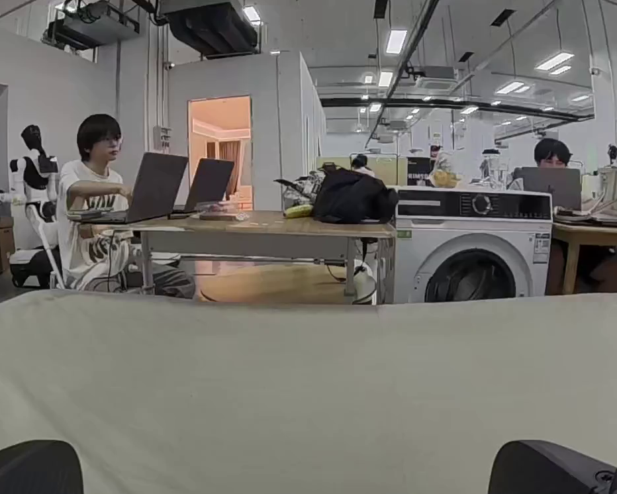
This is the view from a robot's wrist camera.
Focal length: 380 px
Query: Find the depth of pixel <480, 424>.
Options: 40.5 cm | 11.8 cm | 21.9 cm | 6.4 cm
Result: 40.5 cm
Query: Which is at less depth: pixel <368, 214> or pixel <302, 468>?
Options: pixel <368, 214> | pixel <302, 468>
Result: pixel <302, 468>
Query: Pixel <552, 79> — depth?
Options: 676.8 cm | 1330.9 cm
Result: 676.8 cm
